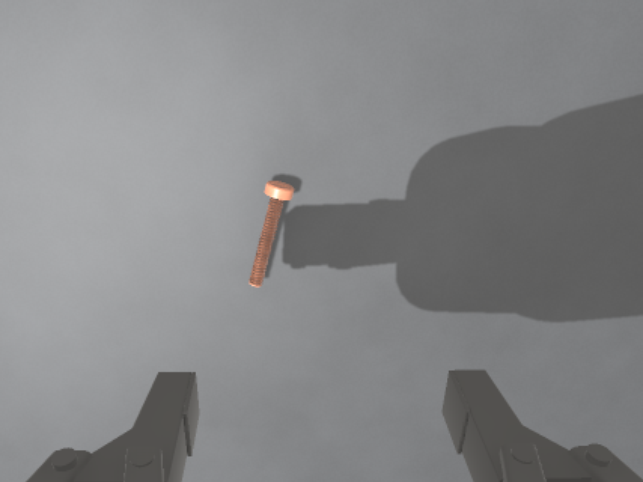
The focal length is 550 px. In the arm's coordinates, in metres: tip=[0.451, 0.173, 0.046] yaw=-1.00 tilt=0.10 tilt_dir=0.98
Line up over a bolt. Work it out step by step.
Bolt: at (270, 228)
Going straight down, the gripper lands at: (316, 281)
Offset right in the image ≈ -0.016 m
Offset up in the image ≈ 0.022 m
Image right, in the arm's axes = (cos(yaw), sin(yaw)) = (cos(-1.00), sin(-1.00)) = (0.540, -0.841)
Image up, in the arm's axes = (-sin(yaw), cos(yaw)) = (0.841, 0.540)
Move = offset right × image right + offset up × image up = -0.016 × (0.540, -0.841) + 0.022 × (0.841, 0.540) = (0.010, 0.025) m
Target = tip + move = (0.451, 0.173) + (0.010, 0.025) = (0.461, 0.198) m
Distance to move = √(0.010² + 0.025²) = 0.027 m
Already lined up (within 0.02 m)? 0.027 ≥ 0.02, so no
